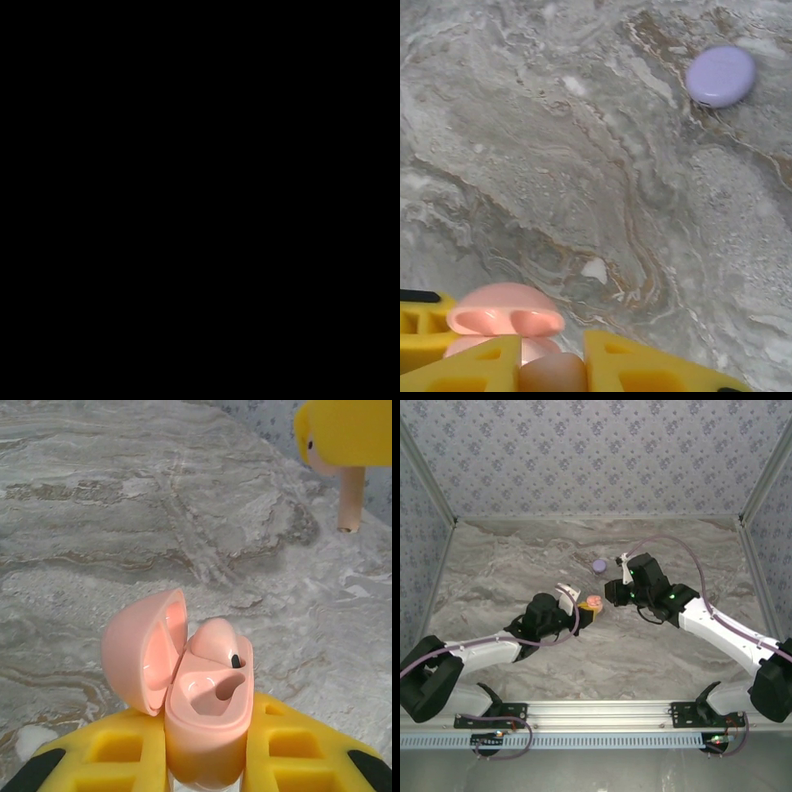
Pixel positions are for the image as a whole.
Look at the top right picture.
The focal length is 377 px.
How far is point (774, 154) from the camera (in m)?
0.266
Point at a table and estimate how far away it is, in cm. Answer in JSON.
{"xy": [529, 150], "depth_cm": 35.8}
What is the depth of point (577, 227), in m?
0.311
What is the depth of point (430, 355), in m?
0.156
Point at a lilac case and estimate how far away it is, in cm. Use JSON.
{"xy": [720, 75], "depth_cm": 28.2}
